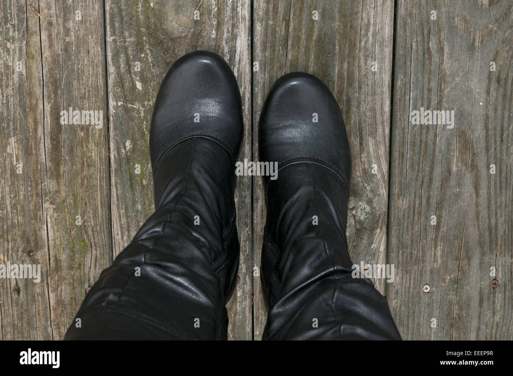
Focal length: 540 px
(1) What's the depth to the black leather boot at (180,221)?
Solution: Maybe 0.484 m.
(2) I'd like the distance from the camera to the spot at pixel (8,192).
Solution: Around 0.632 m.
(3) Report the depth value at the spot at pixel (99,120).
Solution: The spot at pixel (99,120) sits about 0.617 m away.
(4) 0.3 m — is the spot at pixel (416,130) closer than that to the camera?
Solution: nope
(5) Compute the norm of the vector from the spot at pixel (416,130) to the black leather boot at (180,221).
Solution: About 0.298 m, straight-line.
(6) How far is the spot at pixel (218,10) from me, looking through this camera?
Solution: It's about 0.589 m away.
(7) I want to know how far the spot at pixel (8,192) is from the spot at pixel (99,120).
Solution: Estimated: 0.138 m.
